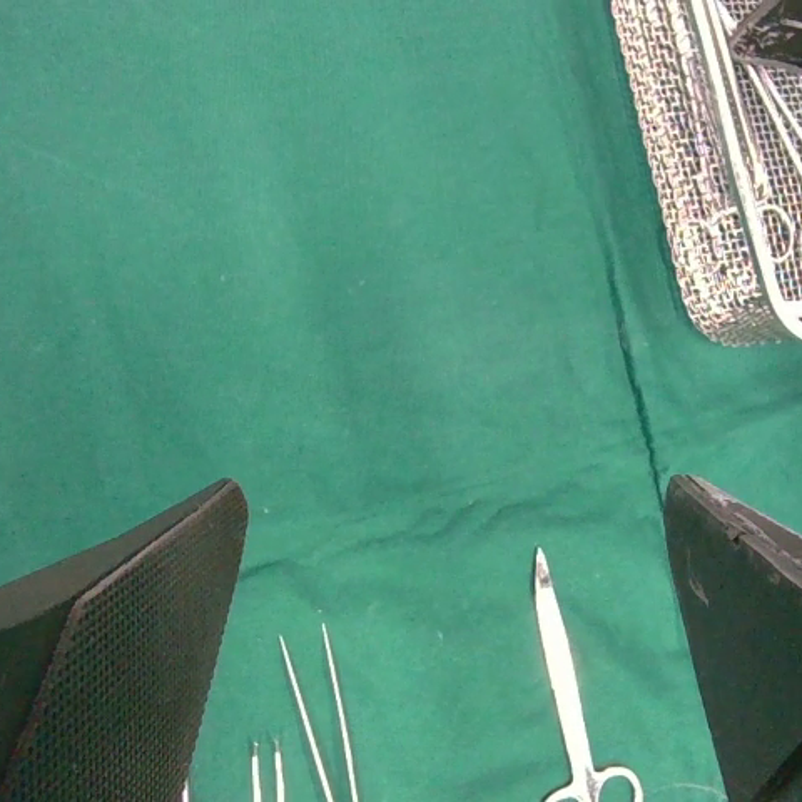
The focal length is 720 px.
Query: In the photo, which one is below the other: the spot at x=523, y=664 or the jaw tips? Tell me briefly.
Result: The spot at x=523, y=664 appears below the jaw tips in the photo.
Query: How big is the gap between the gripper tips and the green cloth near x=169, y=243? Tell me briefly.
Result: Distance from the fingertips to the green cloth: 20.4 cm.
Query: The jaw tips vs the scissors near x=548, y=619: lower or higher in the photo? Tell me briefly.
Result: In the photo, the jaw tips appear higher than the scissors near x=548, y=619.
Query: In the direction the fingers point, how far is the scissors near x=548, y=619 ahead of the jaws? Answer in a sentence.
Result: The fingertips would come level with the scissors near x=548, y=619 after a forward move of 5.6 cm.
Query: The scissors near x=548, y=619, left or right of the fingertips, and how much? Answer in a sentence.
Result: Seen from the wrist camera, the scissors near x=548, y=619 are offset from the fingertips by 4.3 cm right.
